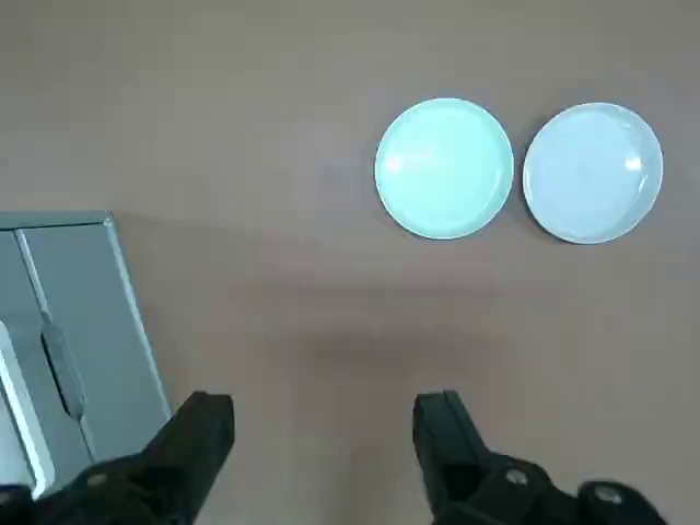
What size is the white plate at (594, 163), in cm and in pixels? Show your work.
Real size: about 18.5 cm
Edges: (592, 103), (592, 243)
Size in pixels = 243 - 103 = 140 px
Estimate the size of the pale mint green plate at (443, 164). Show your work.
Real size: about 18.5 cm
Edges: (444, 98), (444, 238)
Size in pixels = 238 - 98 = 140 px
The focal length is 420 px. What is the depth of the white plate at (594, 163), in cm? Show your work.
Depth = focal length * real size / size in pixels = 420 * 18.5 / 140 = 55.5 cm
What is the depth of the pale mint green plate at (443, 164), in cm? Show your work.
Depth = focal length * real size / size in pixels = 420 * 18.5 / 140 = 55.5 cm
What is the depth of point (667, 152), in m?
0.569
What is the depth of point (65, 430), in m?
0.436
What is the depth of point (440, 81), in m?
0.562
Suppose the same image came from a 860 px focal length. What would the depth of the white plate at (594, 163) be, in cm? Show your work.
Depth = focal length * real size / size in pixels = 860 * 18.5 / 140 = 113.6 cm
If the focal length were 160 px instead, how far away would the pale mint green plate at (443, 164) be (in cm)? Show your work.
Depth = focal length * real size / size in pixels = 160 * 18.5 / 140 = 21.1 cm
